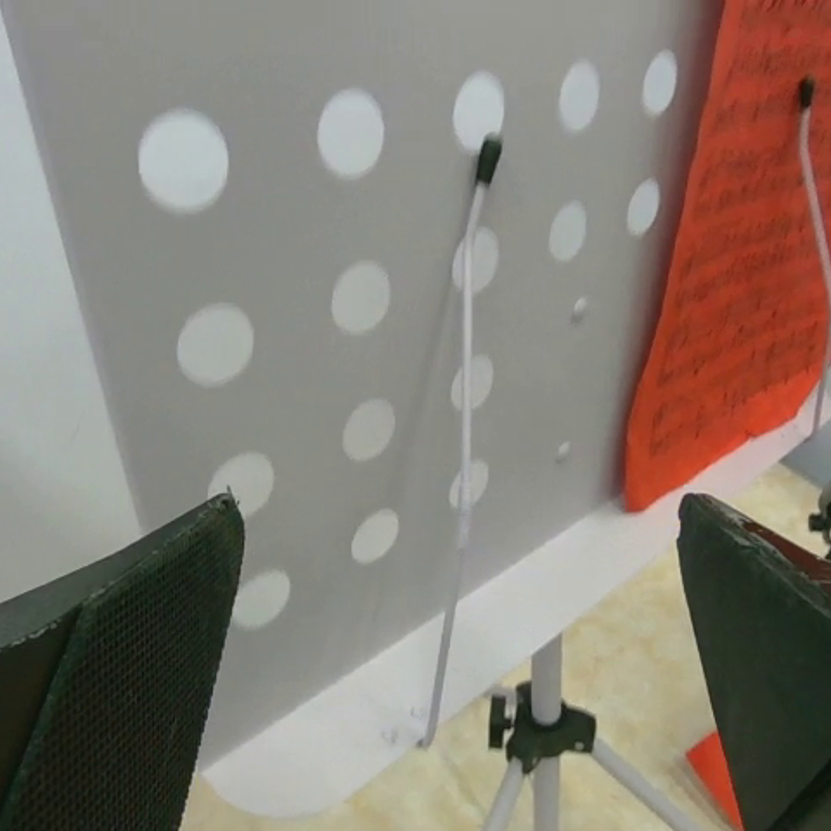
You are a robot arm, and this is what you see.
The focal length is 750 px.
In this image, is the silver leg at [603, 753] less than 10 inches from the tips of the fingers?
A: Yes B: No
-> B
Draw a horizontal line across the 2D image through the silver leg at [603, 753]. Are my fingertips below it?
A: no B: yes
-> A
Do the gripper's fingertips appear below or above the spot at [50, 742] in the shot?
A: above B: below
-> A
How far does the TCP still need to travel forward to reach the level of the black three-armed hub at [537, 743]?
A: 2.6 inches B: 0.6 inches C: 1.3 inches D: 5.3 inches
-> A
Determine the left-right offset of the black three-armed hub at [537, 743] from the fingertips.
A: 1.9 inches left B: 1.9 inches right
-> B
